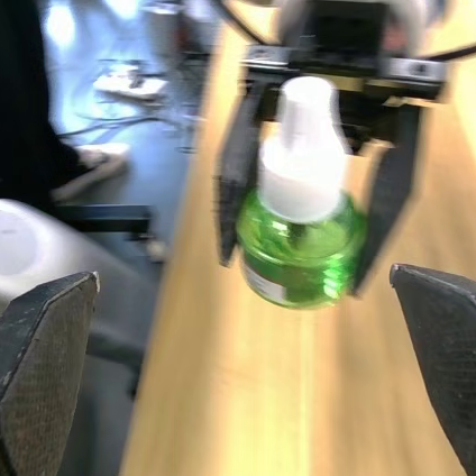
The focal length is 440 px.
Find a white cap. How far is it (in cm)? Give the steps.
Position in the image: (303, 158)
Edge pixels: (295, 221), (314, 78)
Apparent size = √((314 − 295)² + (221 − 78)²) = 144 px
Real size ≈ 4.1 cm
Distance = focal length × real size ÷ apparent size = 440 × 4.1 ÷ 144 = 12.5 cm
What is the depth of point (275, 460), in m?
0.224
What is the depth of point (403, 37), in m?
0.161
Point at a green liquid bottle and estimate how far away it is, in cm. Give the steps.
Position in the image: (301, 227)
Edge pixels: (258, 179), (355, 208)
Apparent size = √((355 − 258)² + (208 − 179)²) = 101 px
Real size ≈ 3.3 cm
Distance = focal length × real size ÷ apparent size = 440 × 3.3 ÷ 101 = 14.4 cm
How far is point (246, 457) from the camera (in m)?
0.227
